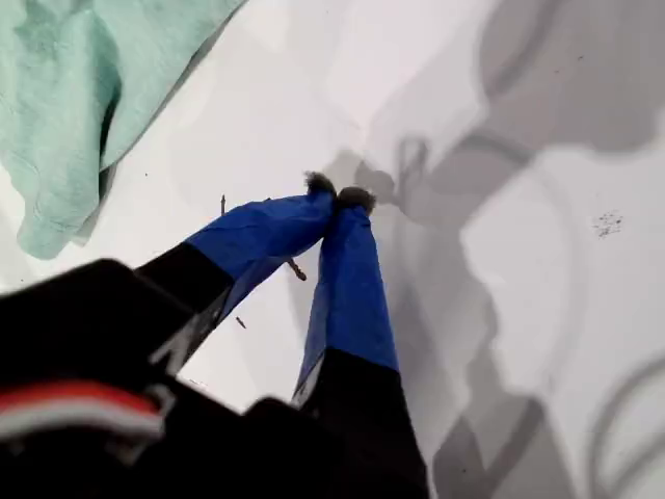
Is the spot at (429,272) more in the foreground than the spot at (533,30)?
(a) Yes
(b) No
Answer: (b)
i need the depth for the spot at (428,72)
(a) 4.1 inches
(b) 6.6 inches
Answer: (b)
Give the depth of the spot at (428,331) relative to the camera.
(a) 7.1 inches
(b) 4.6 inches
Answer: (a)
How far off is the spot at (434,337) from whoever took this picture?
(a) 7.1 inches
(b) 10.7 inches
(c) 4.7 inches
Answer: (a)
